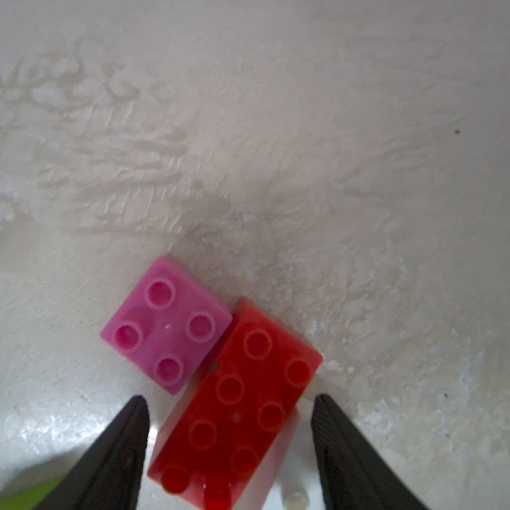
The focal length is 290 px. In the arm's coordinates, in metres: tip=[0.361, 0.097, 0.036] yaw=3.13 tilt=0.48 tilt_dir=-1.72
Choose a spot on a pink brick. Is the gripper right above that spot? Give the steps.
Pink brick: pixel (171, 321)
Going straight down, the gripper lands at: (232, 416)
Offset right in the image ≈ -0.020 m
Offset up in the image ≈ 0.030 m
Image right, in the arm's axes = (cos(yaw), sin(yaw)) = (cos(3.13), sin(3.13)) = (-1.000, 0.012)
Image up, in the arm's axes = (-sin(yaw), cos(yaw)) = (-0.012, -1.000)
Move = offset right · image right + offset up · image up = -0.020 · (-1.000, 0.012) + 0.030 · (-0.012, -1.000) = (0.020, -0.030) m
Goal = tip + move = (0.361, 0.097) + (0.020, -0.030) = (0.381, 0.067) m
Distance to move = √(0.020² + (-0.030)²) = 0.036 m
Lined up (within 0.02 m)? 0.036 ≥ 0.02, so no
